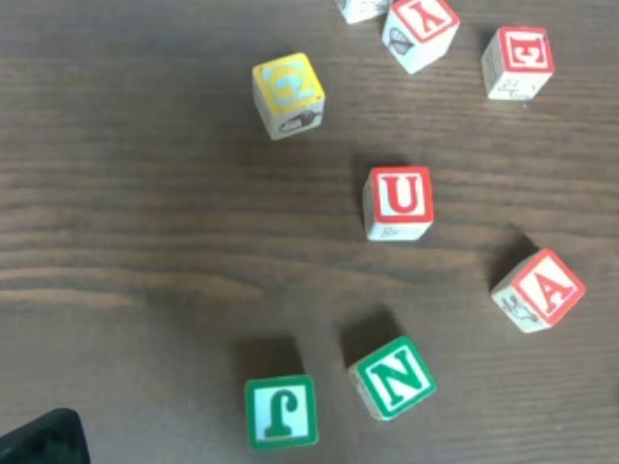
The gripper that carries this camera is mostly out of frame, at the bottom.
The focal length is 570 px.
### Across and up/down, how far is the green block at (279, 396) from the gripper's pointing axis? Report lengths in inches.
Left: 1.4 inches, then down: 3.9 inches.

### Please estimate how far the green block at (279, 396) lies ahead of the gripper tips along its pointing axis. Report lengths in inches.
Approx. 5.0 inches.

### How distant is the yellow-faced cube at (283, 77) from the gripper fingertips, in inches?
Approx. 9.4 inches.

